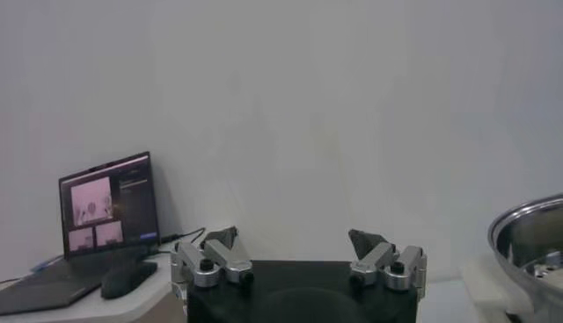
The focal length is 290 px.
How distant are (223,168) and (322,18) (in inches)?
17.10

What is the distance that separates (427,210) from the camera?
62.5cm

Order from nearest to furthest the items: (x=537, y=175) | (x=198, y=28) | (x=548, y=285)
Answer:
(x=548, y=285) < (x=537, y=175) < (x=198, y=28)

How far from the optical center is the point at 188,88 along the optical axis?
0.77 meters

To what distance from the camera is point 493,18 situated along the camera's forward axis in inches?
21.90

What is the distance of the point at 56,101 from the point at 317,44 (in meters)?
0.83

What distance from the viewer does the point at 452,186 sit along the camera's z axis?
60.8 cm

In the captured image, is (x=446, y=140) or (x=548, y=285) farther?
(x=446, y=140)

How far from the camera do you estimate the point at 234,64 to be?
72.3 cm

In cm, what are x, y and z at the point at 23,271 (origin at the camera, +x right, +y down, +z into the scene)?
(-94.3, 39.6, 104.2)

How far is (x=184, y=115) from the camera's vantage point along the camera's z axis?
0.78 m

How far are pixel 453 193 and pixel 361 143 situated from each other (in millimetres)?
217

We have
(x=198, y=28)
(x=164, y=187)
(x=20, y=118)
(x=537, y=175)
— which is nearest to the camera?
(x=537, y=175)

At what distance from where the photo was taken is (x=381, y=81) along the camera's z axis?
2.061 ft

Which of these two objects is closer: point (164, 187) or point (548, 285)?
point (548, 285)

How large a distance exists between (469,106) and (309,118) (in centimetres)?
33.3

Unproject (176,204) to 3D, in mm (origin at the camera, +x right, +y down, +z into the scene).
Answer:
(-298, 115, 809)

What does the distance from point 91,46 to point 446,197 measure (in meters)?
1.03

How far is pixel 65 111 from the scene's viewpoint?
89.2 cm

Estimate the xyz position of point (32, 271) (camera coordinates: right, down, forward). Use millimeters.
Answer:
(-842, 366, 963)

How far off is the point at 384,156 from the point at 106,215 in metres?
0.77

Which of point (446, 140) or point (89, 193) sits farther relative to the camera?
point (89, 193)

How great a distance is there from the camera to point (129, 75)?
815mm
